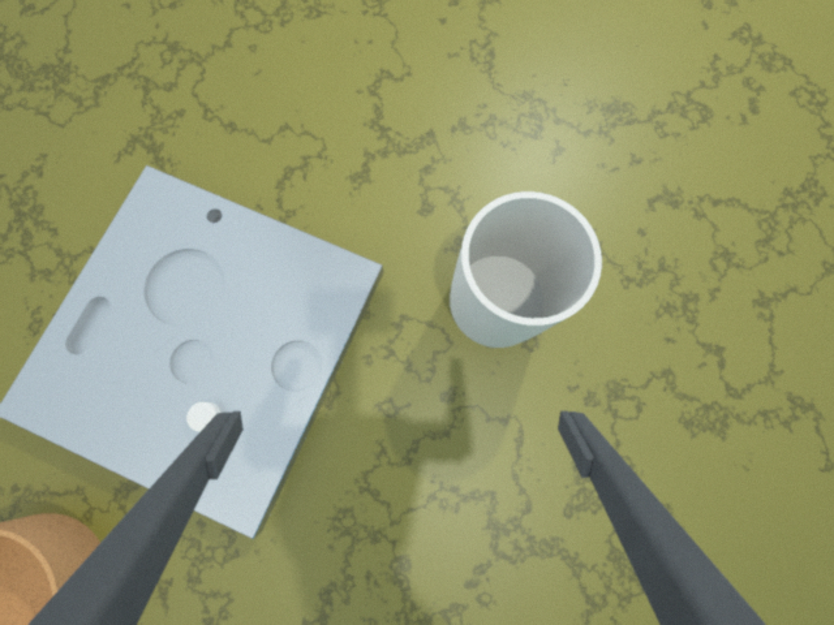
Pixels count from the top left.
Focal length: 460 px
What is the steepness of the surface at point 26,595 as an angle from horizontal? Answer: 0 degrees.
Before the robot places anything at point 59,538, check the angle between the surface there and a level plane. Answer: 88 degrees.
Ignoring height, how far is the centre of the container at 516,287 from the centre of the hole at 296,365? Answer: 14.3 centimeters.
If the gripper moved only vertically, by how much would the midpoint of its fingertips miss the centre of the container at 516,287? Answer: 10.0 centimeters.
